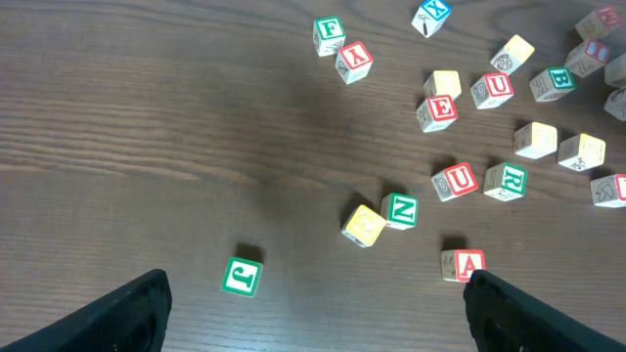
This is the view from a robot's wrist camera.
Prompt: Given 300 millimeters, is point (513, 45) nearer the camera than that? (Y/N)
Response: N.

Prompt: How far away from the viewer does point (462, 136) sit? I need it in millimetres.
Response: 378 millimeters.

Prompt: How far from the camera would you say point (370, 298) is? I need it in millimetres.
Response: 319 millimeters.

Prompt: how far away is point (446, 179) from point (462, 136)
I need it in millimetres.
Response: 79 millimeters.

